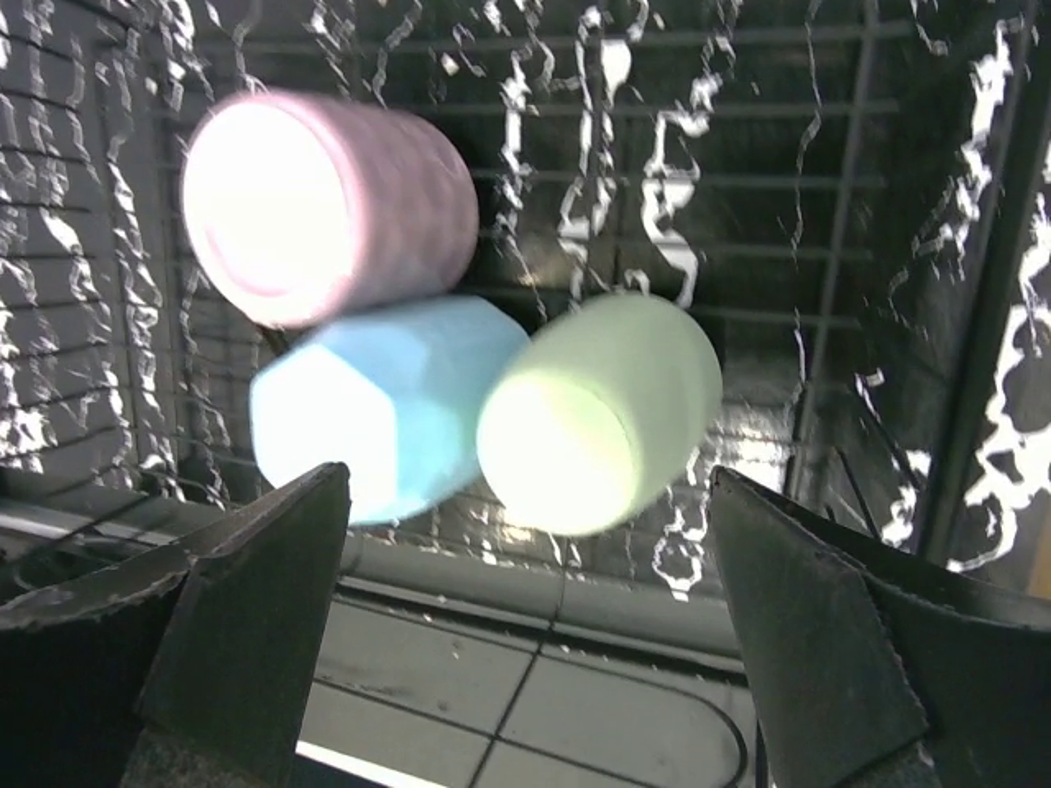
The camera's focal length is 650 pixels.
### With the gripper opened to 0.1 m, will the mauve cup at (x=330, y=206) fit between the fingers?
yep

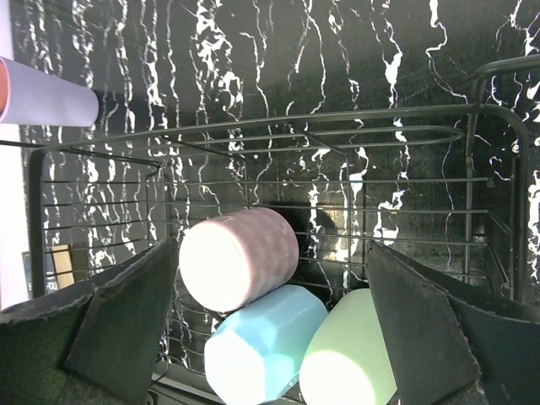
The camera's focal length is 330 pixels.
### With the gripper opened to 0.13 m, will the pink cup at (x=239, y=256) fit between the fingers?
yep

